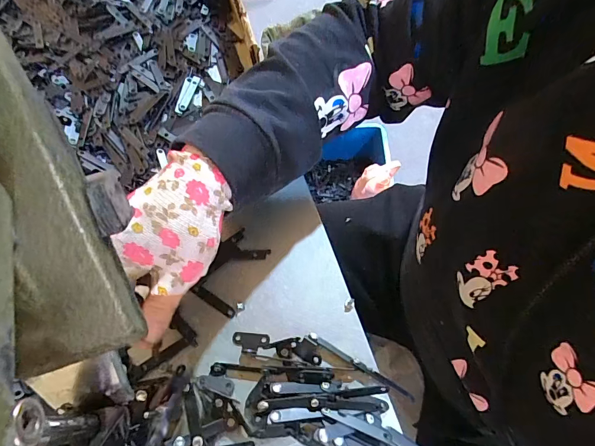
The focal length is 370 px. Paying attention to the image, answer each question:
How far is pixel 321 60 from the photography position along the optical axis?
286 millimetres

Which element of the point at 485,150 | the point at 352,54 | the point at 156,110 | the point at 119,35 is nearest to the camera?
the point at 485,150

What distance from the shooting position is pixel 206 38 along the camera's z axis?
44.5cm

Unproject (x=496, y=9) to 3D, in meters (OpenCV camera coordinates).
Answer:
(0.121, -0.129, 0.225)

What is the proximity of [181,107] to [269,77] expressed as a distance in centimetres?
16.1

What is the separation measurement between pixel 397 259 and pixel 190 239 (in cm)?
35.5

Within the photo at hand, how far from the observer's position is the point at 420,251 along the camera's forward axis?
0.368m

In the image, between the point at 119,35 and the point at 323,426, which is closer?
the point at 323,426

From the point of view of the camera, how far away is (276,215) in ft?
1.131

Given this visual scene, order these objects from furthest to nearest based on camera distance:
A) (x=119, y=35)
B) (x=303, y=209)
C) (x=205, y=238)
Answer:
(x=119, y=35) > (x=303, y=209) > (x=205, y=238)

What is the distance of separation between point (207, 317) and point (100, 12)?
393 mm

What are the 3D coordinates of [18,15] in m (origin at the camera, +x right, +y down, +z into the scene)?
(-0.343, -0.254, 0.456)

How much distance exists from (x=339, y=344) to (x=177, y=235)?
0.514 ft

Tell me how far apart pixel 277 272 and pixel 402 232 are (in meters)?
0.242

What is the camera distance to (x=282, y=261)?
1.080 ft

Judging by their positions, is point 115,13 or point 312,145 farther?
point 115,13

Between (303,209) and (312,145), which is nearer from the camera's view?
(312,145)

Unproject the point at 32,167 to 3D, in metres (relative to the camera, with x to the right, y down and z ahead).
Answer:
(-0.082, -0.017, 0.115)

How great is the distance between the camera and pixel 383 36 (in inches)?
11.43

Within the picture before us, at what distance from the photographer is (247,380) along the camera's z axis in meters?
0.288

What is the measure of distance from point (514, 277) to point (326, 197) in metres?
0.997

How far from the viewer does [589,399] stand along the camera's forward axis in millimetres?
225

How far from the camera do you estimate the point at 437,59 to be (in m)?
0.281
